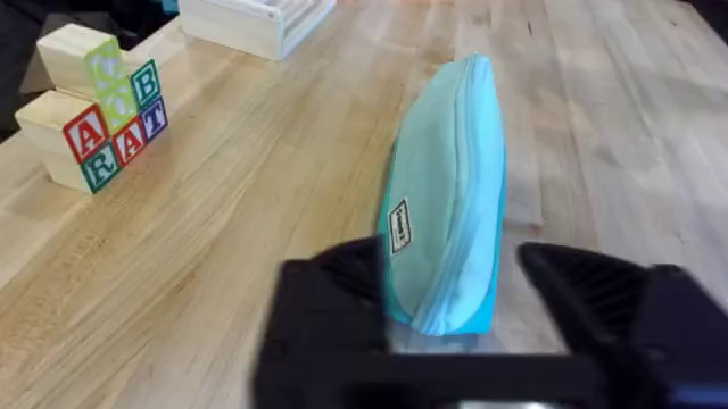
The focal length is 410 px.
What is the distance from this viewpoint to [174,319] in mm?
234

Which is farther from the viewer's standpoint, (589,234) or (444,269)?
(589,234)

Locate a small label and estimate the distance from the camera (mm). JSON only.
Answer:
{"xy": [399, 226], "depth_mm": 233}

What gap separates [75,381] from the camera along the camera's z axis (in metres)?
0.206

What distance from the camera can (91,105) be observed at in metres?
0.256

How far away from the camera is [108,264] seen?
0.251 meters

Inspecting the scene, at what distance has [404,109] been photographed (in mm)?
410

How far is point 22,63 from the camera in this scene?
5.366ft

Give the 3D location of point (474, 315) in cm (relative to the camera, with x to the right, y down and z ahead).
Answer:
(6.3, 5.9, 22.8)

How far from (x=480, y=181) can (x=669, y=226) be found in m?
0.255

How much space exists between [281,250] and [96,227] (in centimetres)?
11.9

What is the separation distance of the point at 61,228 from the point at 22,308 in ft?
0.182

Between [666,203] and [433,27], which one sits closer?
[666,203]

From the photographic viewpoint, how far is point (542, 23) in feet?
2.035

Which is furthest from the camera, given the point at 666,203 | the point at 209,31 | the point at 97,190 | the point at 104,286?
the point at 209,31

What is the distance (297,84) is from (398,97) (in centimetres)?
10.3

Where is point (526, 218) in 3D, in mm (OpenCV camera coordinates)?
(132, 8, 332)

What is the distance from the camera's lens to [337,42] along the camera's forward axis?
0.481 meters
